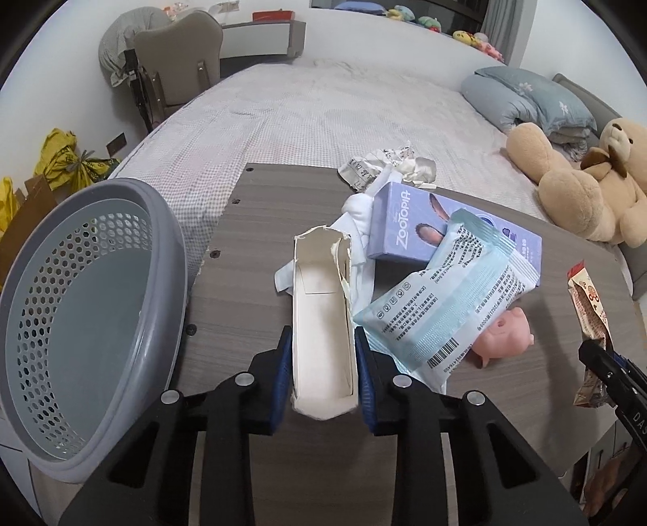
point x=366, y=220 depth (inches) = 6.3
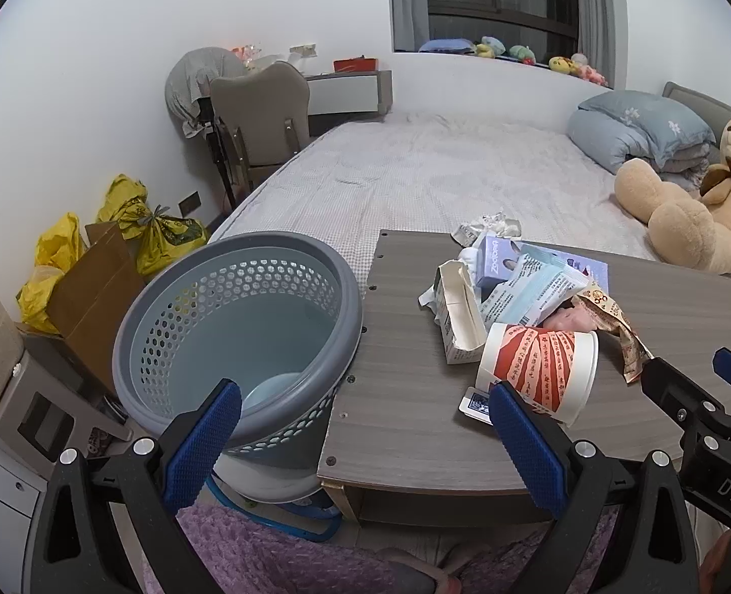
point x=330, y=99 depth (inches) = 49.7
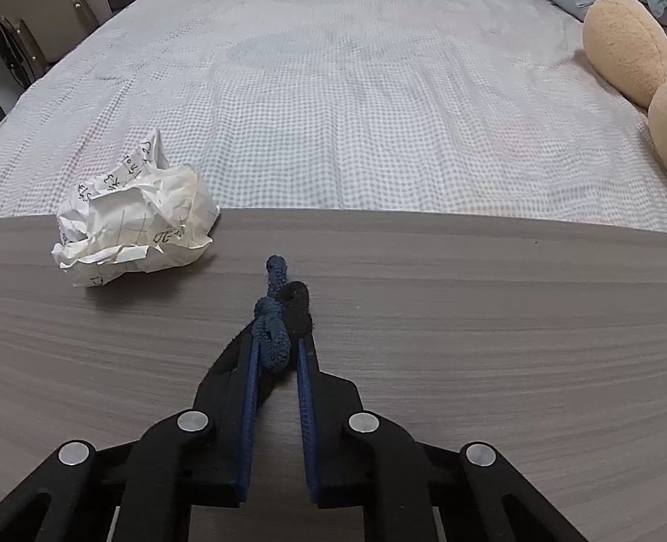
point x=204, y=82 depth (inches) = 17.0
